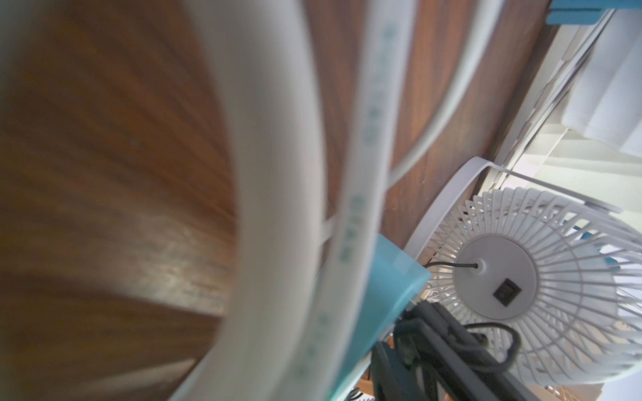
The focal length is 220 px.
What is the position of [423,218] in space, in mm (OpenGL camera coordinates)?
(108, -11, -233)

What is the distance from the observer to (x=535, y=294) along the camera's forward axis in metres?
0.179

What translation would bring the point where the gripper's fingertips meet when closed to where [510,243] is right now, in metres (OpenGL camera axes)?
(0.171, 0.021, -0.106)

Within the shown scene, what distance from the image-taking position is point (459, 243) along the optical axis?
234 mm

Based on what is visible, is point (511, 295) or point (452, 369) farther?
point (511, 295)

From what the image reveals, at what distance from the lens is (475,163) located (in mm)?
257

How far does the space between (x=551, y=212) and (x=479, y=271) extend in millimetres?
73

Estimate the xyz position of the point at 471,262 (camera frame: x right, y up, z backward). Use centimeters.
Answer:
(15.0, -5.0, -22.2)

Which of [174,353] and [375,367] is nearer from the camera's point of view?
[174,353]

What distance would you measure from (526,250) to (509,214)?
34 mm

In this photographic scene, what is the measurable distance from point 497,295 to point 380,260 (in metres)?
0.157

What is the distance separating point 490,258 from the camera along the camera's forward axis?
211mm

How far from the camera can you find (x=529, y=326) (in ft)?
0.568

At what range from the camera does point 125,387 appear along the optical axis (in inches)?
2.43

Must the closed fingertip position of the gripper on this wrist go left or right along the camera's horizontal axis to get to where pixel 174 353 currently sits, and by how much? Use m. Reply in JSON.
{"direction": "left", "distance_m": 0.046}

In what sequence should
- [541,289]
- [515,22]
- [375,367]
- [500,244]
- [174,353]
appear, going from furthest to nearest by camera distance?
1. [500,244]
2. [541,289]
3. [515,22]
4. [375,367]
5. [174,353]

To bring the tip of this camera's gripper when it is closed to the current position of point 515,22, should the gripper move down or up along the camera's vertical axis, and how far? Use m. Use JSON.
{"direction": "up", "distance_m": 0.167}

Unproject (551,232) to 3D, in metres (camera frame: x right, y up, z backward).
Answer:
(0.189, -0.018, -0.183)

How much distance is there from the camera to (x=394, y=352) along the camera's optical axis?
10.4cm

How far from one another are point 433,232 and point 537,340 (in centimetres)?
10.5

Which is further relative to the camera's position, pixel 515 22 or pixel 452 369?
pixel 515 22

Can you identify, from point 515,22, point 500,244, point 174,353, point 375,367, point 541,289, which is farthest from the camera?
point 500,244

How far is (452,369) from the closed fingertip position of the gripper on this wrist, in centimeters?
5.0

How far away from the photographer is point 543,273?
17.9 cm

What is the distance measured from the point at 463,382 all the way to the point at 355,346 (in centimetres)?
4.4

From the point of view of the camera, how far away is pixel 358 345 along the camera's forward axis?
0.105 metres
